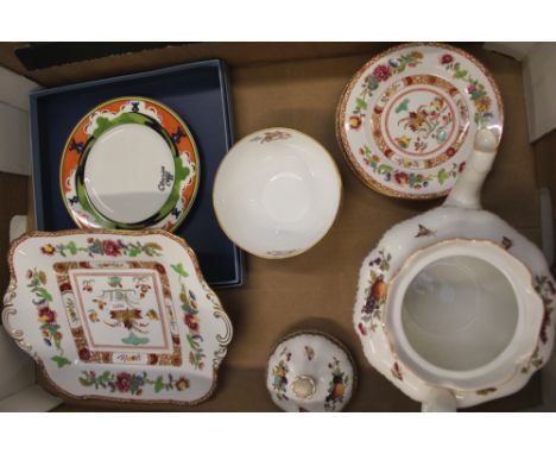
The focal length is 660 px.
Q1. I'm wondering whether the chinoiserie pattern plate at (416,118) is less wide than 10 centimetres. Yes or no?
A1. No

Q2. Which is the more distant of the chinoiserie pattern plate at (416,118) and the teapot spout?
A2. The chinoiserie pattern plate is further.

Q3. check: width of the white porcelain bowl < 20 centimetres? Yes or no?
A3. Yes

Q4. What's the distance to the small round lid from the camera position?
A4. Close to 62.2 centimetres.

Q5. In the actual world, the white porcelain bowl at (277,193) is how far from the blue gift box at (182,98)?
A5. 14.0 centimetres or so.

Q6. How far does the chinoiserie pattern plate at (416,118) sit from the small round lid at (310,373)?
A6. Best guess: 26.7 centimetres.

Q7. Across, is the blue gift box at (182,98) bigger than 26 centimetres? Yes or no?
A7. No

